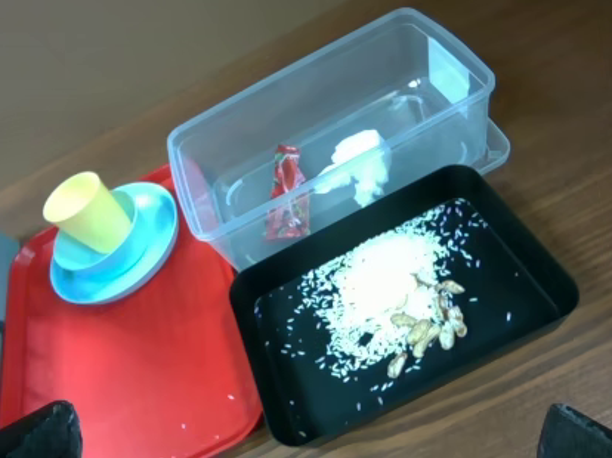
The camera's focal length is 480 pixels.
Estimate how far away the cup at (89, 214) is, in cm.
57.1
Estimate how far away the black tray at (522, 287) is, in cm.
41.8
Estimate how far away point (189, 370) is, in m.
0.480
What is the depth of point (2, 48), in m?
0.662
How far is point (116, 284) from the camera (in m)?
0.554
